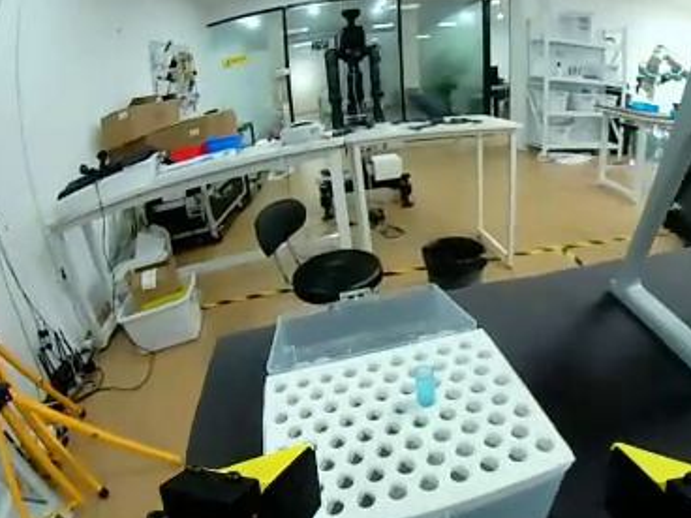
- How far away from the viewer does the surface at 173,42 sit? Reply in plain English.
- 3.79 meters from the camera.
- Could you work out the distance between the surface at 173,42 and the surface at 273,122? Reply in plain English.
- It's about 2.09 meters.
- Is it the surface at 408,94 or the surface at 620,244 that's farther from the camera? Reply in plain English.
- The surface at 408,94 is the more distant one.
